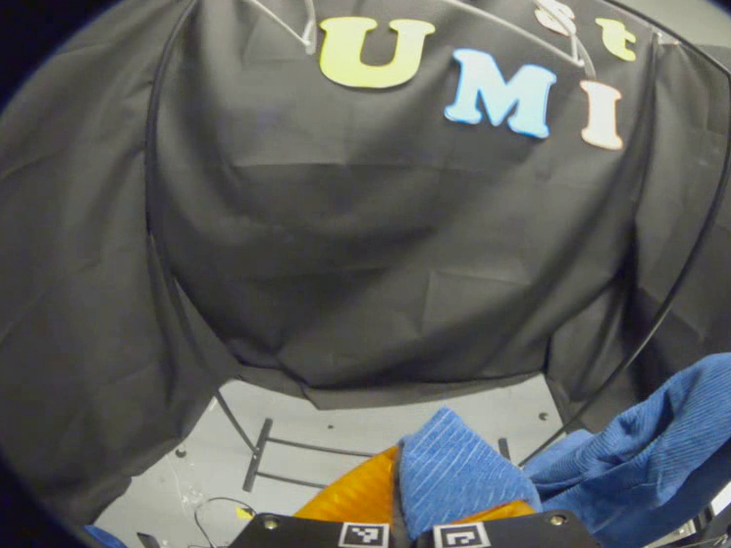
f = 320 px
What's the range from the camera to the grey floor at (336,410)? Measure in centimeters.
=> 112.4
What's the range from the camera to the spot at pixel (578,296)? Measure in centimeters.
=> 97.9
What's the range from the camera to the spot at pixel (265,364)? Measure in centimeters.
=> 119.8
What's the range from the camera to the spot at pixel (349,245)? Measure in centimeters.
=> 90.5
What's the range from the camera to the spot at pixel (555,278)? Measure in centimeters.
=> 96.2
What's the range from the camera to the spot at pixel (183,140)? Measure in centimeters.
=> 72.7
